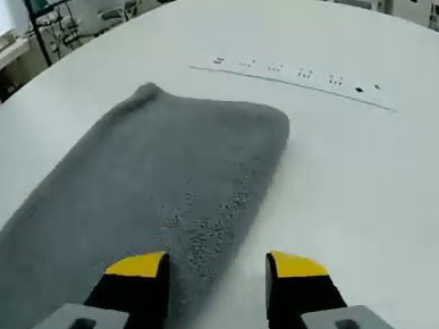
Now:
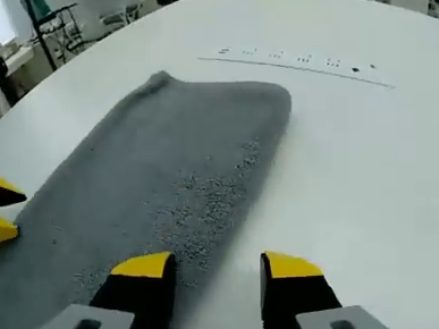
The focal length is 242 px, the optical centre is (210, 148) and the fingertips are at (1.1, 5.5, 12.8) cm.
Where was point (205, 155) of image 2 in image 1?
[198, 175]
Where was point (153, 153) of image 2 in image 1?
[143, 170]
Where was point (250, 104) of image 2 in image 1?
[244, 126]
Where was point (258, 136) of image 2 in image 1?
[254, 159]
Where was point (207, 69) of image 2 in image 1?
[200, 81]
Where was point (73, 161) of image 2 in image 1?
[60, 172]
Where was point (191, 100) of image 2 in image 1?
[181, 117]
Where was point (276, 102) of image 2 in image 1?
[273, 126]
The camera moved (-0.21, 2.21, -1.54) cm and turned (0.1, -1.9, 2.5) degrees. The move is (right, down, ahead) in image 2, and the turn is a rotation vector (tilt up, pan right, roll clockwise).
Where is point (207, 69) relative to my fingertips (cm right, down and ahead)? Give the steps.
Same point in image 1: (200, 81)
Lens distortion: too large to triangulate
Depth ≈ 32.8 cm
Right of the camera ≈ -0.5 cm
Down from the camera ≈ -11.0 cm
Offset = (right, down, depth) - fingertips = (-0.5, -11.0, 32.8) - (1.1, 5.5, 12.8) = (-1.6, -16.5, 20.0) cm
Between the fingers? no
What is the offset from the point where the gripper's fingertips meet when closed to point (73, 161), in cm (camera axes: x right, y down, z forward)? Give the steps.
Same point in image 1: (60, 172)
Lens distortion: too large to triangulate
Depth ≈ 21.3 cm
Right of the camera ≈ -13.7 cm
Down from the camera ≈ 1.4 cm
Offset = (right, down, depth) - fingertips = (-13.7, 1.4, 21.3) - (1.1, 5.5, 12.8) = (-14.8, -4.1, 8.5) cm
Between the fingers? no
